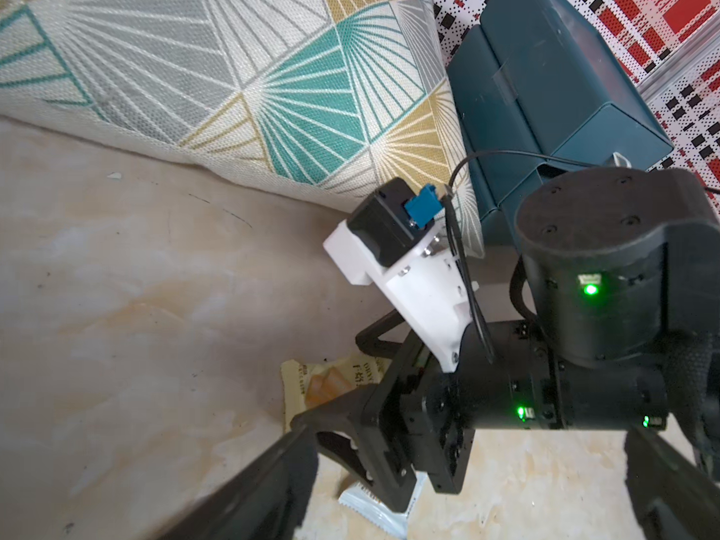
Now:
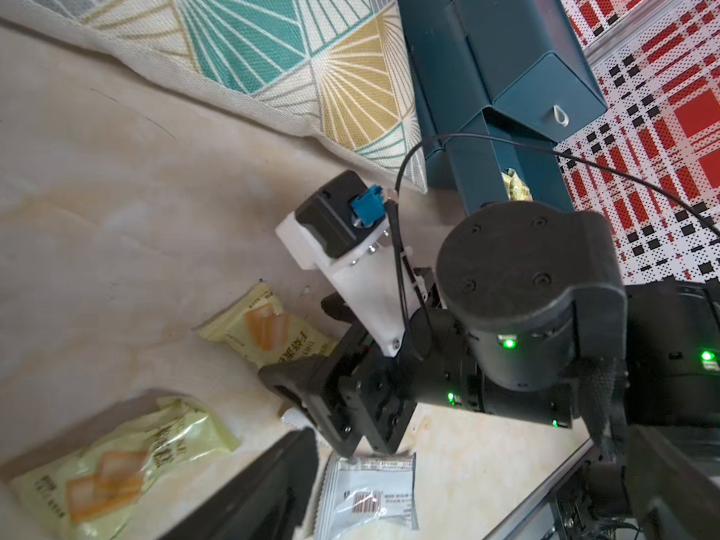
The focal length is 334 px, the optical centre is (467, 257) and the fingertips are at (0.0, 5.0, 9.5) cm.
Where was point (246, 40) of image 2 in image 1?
[313, 138]
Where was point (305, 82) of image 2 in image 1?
[365, 167]
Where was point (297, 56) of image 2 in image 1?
[358, 144]
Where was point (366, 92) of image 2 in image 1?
[422, 168]
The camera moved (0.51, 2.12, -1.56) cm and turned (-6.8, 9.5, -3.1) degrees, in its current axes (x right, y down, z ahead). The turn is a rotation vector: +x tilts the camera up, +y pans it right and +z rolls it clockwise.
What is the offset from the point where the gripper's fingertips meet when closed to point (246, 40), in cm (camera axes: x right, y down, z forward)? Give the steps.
Same point in image 1: (313, 138)
Lens distortion: small, but non-square pixels can throw off triangulation
Estimated depth ~ 21.4 cm
Right of the camera ~ -14.2 cm
Down from the camera ~ -13.1 cm
From the fingertips = (right, down, depth) - fingertips = (-14.2, -13.1, 21.4) - (0.0, 5.0, 9.5) = (-14.2, -18.1, 11.9) cm
Between the fingers? no
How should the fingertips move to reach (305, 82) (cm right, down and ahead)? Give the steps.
Same point in image 1: (365, 167)
Lens distortion: small, but non-square pixels can throw off triangulation
Estimated depth ~ 23.7 cm
Right of the camera ~ -11.5 cm
Down from the camera ~ -11.7 cm
From the fingertips = (right, down, depth) - fingertips = (-11.5, -11.7, 23.7) - (0.0, 5.0, 9.5) = (-11.5, -16.7, 14.2) cm
Between the fingers? no
